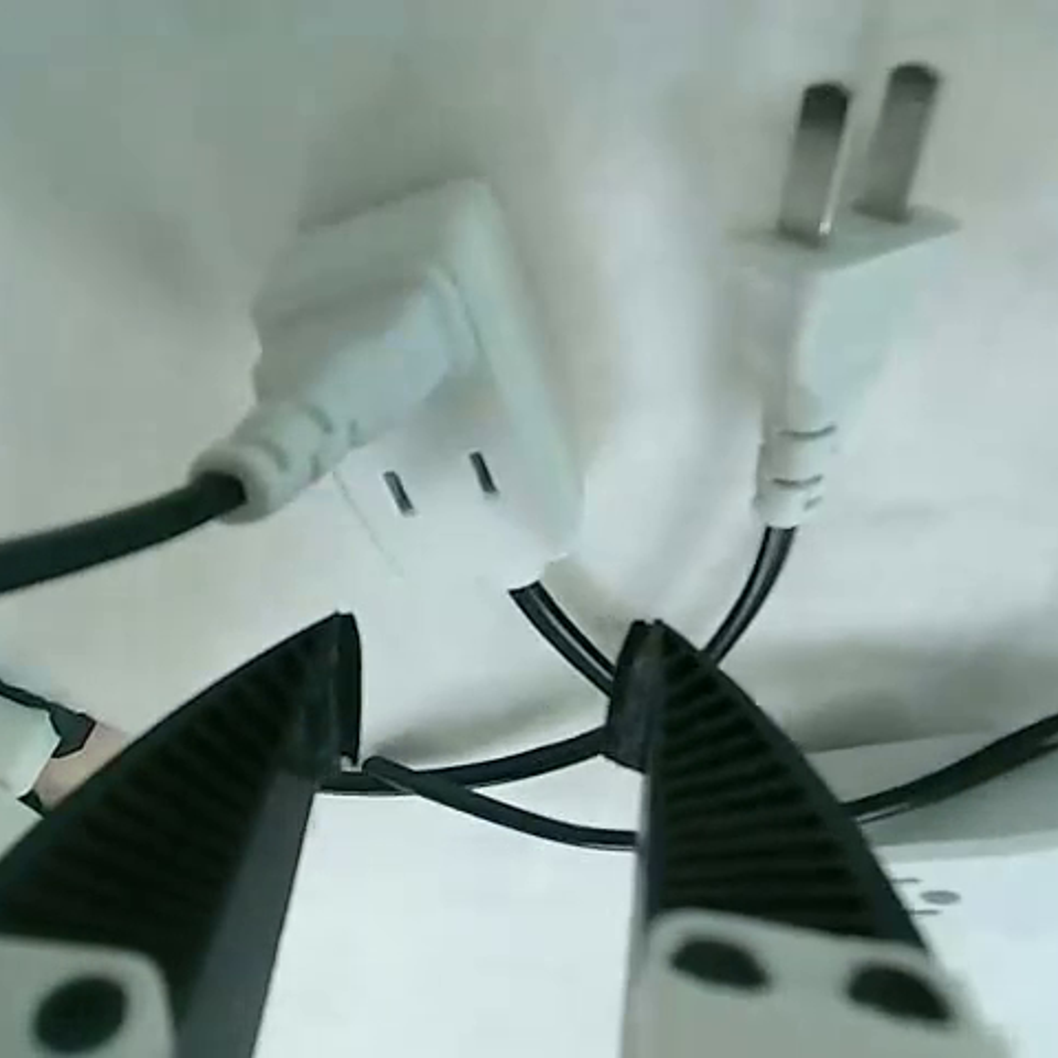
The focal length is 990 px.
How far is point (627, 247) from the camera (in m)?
0.125
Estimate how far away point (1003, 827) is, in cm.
15.5
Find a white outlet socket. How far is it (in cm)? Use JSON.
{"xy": [470, 490], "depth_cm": 14.4}
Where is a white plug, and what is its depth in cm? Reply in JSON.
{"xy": [832, 276], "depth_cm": 11.8}
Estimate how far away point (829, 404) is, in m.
0.130
